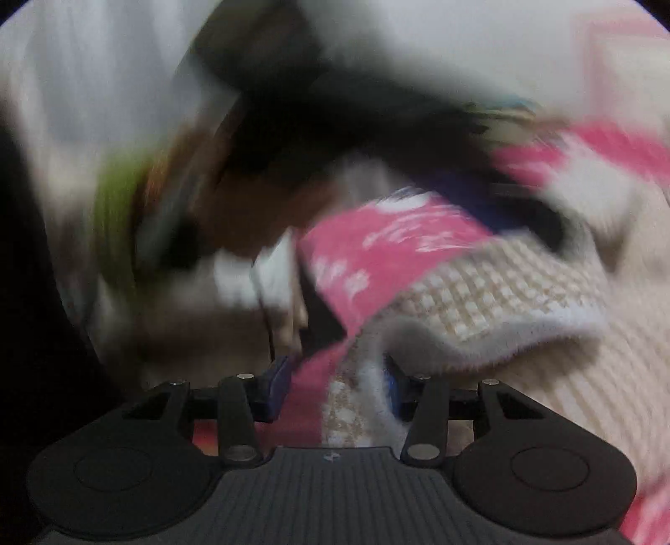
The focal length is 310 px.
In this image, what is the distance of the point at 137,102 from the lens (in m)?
0.953

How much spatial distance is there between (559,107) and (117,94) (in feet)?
6.573

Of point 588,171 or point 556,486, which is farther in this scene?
point 588,171

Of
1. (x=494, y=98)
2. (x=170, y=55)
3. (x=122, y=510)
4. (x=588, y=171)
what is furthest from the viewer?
(x=494, y=98)

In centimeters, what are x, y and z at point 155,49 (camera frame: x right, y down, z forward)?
(-76.1, -102.3, 86.3)

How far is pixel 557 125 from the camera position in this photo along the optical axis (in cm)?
100.9

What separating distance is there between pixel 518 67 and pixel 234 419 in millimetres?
1779

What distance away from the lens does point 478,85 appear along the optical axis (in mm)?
1220

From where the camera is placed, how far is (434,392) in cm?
8.3

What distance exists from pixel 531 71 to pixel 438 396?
1.706 m

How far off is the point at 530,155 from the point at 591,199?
329 millimetres

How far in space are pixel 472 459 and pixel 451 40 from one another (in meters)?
1.740

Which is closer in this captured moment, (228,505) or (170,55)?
(228,505)

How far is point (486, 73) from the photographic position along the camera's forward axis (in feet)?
3.811

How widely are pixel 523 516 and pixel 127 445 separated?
7.8 cm

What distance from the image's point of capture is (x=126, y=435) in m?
0.053

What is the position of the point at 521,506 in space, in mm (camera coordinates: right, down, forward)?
(32, 37, 36)

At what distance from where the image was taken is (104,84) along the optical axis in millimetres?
854

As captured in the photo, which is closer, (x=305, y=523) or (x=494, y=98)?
(x=305, y=523)

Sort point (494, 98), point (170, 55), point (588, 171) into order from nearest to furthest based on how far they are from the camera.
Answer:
point (588, 171), point (170, 55), point (494, 98)

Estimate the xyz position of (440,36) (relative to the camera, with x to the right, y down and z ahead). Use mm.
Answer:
(537, -1258, 1098)

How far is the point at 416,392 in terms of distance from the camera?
0.293ft

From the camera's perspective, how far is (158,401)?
0.075 metres
